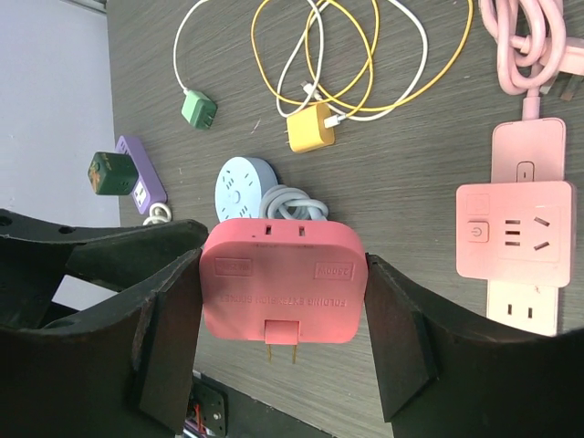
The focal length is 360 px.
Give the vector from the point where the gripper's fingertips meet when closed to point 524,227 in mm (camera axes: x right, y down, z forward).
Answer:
(135, -13, 53)

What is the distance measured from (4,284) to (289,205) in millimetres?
254

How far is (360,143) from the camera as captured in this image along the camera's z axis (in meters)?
0.36

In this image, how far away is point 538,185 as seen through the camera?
0.20 metres

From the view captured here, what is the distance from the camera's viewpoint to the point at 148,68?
2.075ft

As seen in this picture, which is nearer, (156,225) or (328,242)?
(328,242)

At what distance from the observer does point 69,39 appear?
2.409 ft

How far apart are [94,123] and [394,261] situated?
72.2cm

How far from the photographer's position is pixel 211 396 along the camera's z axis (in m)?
0.55

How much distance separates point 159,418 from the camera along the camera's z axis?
9.1 cm

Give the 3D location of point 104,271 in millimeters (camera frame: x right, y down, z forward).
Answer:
(-112, 31, 210)

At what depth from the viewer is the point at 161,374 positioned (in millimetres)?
92

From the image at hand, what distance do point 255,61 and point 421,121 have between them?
0.24 m

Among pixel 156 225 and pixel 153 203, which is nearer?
pixel 156 225

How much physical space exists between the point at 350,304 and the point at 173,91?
55.0 centimetres

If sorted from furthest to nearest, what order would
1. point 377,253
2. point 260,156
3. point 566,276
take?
1. point 260,156
2. point 377,253
3. point 566,276

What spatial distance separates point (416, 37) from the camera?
320 millimetres

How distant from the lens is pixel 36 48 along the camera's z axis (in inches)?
27.28

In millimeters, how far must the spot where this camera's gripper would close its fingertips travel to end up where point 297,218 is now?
264

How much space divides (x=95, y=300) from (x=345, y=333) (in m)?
0.78

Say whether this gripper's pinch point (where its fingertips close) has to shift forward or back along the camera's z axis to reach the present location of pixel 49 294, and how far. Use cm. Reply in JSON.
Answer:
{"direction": "forward", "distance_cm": 5.2}

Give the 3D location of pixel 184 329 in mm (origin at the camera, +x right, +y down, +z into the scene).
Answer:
(-34, 35, 111)

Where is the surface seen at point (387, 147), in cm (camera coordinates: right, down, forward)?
(9.1, -6.9, 34.6)

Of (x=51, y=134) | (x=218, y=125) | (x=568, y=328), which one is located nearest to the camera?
(x=568, y=328)

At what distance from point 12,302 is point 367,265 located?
0.18 m

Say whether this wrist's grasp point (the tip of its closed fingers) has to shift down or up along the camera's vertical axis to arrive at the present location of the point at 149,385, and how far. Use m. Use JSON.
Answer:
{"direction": "down", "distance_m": 0.022}
